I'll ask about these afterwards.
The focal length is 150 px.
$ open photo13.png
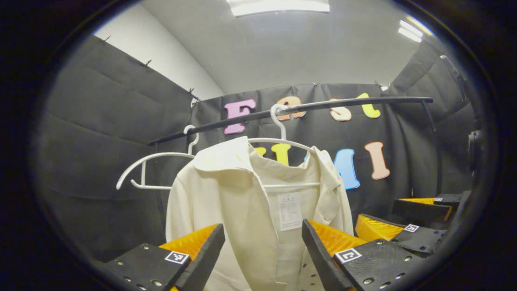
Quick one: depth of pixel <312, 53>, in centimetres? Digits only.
190.0
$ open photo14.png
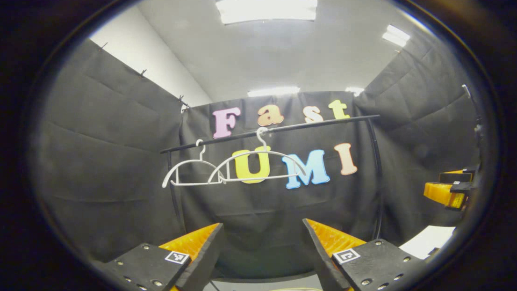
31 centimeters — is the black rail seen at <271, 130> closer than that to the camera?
no
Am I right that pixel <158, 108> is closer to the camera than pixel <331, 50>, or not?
yes
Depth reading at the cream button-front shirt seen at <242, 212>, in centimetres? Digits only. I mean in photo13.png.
23.0
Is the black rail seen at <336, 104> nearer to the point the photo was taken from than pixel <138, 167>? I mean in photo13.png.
yes
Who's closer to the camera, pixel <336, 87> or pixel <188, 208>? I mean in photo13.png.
pixel <188, 208>
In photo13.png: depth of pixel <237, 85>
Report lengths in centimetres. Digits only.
286.4
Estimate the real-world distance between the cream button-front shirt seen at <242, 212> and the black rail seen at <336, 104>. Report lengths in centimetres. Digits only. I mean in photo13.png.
32.4
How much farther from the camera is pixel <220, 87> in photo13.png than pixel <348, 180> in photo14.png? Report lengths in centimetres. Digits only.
193.5
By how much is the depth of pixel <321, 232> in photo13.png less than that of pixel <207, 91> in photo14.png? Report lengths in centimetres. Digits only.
289.7
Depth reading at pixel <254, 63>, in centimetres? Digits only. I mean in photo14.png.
230.1
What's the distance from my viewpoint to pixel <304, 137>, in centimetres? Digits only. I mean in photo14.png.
120.4
